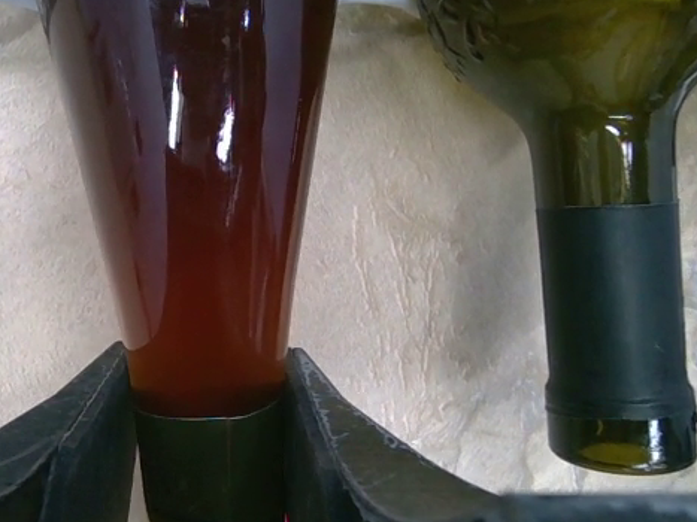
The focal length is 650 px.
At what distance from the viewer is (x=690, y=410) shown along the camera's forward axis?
14.8 centimetres

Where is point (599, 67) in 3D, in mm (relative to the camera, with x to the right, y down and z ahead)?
(49, -39, 137)

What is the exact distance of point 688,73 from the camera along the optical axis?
5.60 inches

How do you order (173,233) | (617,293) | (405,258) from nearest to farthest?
(173,233), (617,293), (405,258)

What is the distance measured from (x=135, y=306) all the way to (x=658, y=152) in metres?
0.112

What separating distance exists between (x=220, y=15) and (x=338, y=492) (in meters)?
0.073

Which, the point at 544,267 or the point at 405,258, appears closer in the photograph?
the point at 544,267

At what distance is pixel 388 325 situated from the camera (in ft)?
0.607

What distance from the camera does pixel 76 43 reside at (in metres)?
0.102

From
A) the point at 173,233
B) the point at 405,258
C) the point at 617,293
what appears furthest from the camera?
the point at 405,258

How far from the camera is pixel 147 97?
101 mm

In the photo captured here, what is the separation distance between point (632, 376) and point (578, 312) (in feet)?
0.053

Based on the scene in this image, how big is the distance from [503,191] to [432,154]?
26mm

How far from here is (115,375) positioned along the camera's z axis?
114 millimetres

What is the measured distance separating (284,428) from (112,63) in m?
0.073

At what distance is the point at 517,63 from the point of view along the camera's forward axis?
0.140 meters

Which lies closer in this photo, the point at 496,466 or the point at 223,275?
the point at 223,275

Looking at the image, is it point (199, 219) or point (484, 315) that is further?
point (484, 315)

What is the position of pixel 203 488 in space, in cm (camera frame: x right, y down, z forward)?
(-2.7, 4.1, 11.5)

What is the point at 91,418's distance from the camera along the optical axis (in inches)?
3.63

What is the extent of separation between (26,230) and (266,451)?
79 millimetres

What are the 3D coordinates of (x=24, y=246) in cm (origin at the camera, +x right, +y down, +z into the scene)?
(-7.8, -0.3, 14.4)

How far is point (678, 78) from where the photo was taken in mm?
142
